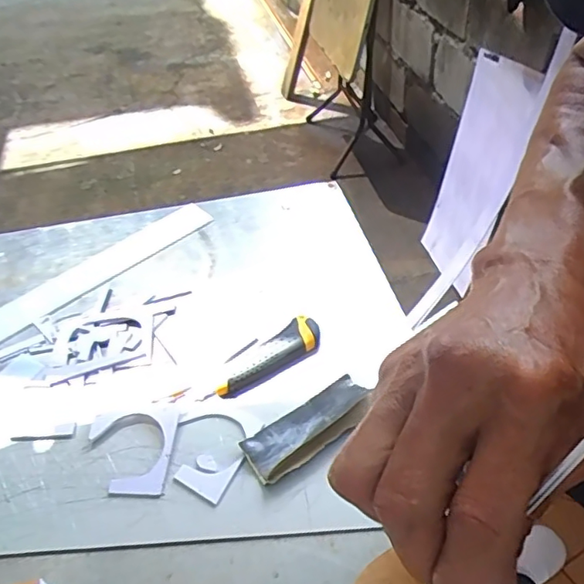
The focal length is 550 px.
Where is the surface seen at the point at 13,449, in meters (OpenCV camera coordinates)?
(-0.272, 0.154, 0.540)

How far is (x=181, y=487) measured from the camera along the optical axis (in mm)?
501

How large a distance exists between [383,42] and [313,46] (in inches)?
22.08

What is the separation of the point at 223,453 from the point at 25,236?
0.459 meters

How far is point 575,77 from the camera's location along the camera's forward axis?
13.73 inches

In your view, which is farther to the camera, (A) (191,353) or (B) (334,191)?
(B) (334,191)

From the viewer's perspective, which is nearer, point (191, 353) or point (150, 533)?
point (150, 533)

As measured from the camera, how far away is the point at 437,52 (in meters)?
1.895

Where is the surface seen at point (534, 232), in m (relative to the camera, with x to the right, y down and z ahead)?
(0.113, -0.027, 0.256)

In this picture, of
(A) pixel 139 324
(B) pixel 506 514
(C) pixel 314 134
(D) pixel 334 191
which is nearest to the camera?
(B) pixel 506 514

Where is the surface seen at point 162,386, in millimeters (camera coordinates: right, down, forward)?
(-135, 99, 578)

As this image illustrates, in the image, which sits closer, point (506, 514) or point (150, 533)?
point (506, 514)

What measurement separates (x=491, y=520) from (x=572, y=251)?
0.126 m

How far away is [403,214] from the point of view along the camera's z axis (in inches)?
79.26

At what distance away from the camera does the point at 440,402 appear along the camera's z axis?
178 mm

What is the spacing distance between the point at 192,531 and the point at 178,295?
0.962ft

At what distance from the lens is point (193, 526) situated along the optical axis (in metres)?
0.477

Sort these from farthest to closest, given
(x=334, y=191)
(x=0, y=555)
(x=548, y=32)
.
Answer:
(x=548, y=32) > (x=334, y=191) > (x=0, y=555)

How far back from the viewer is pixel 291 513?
48.2 cm

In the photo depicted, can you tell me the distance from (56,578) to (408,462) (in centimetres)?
40.6

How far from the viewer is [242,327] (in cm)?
68.5

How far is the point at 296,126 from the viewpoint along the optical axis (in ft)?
8.314

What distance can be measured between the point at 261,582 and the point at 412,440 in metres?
0.331
